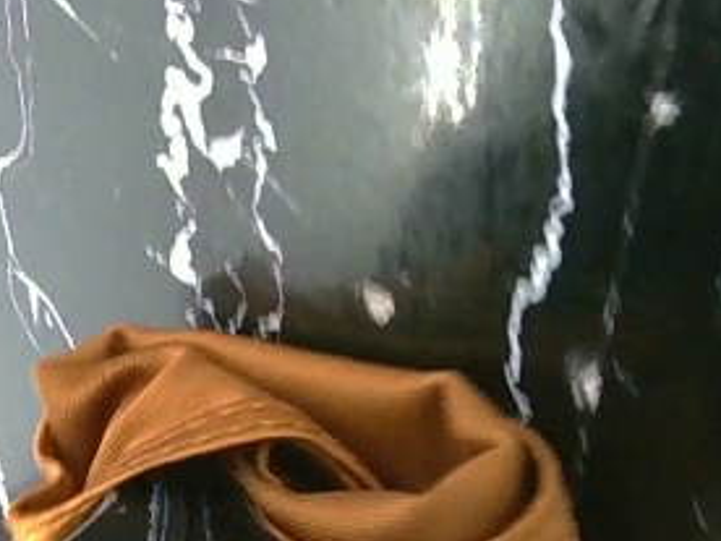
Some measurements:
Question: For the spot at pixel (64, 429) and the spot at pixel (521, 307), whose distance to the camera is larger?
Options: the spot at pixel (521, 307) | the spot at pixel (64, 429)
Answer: the spot at pixel (64, 429)

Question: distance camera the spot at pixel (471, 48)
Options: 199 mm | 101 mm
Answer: 101 mm

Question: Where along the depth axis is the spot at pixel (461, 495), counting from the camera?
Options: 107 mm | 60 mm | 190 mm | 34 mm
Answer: 107 mm

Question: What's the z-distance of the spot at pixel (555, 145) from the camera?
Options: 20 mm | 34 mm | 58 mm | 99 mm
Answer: 99 mm

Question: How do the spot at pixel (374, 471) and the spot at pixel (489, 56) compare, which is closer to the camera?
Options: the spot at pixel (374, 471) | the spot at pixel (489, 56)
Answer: the spot at pixel (489, 56)

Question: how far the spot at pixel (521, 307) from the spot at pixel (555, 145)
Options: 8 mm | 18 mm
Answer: 18 mm

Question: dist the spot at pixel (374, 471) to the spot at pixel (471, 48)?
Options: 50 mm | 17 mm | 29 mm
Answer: 50 mm

